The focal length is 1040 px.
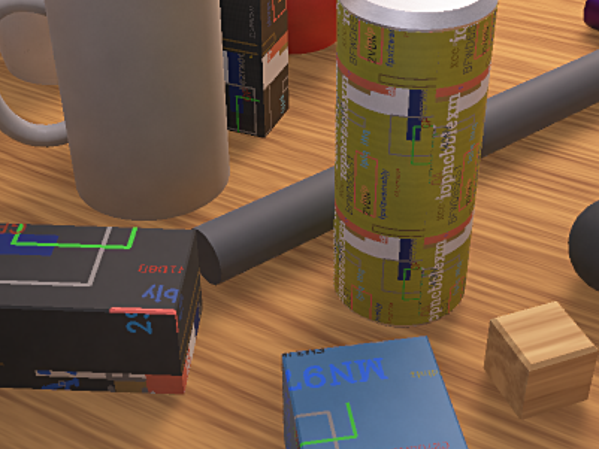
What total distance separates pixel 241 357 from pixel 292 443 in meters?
0.068

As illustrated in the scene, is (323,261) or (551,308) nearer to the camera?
(551,308)

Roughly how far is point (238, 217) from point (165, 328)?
76mm

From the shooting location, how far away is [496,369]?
1.221ft

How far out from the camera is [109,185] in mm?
451

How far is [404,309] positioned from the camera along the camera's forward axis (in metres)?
0.392

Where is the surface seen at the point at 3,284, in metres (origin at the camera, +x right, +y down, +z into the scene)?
(-0.103, 0.021, 0.364)

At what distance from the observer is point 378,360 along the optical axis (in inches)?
12.98

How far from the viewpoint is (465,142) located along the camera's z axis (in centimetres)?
35.4

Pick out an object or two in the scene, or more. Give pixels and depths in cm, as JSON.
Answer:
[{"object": "mug", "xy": [124, 63], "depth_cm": 41.2}, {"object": "can", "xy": [408, 133], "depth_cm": 34.4}]

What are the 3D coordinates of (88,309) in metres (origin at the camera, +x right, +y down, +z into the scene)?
(-0.071, 0.029, 0.354)

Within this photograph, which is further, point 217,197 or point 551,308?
point 217,197

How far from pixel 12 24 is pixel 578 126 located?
29.0cm

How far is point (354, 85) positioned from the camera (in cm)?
34.5

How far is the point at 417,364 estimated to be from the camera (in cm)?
32.8

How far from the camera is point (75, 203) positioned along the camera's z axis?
1.542 ft

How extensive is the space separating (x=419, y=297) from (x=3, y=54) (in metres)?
0.287
